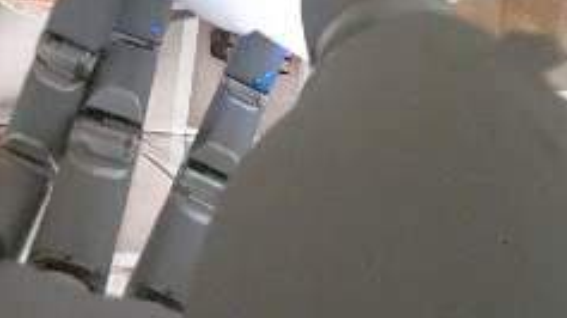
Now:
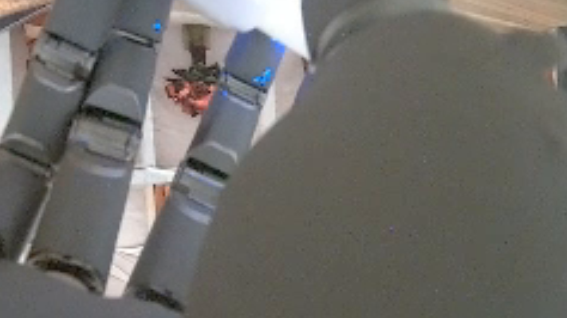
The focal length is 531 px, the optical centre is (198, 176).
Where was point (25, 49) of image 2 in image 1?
hidden
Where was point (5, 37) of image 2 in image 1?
hidden
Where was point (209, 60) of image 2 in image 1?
hidden
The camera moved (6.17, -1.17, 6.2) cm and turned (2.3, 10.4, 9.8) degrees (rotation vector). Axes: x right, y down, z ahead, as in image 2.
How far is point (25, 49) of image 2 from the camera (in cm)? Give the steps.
Same point in image 1: hidden, so can't triangulate
Estimated depth ≈ 59.9 cm
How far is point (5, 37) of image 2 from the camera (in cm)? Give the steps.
Same point in image 1: hidden, so can't triangulate
Estimated depth ≈ 58.8 cm
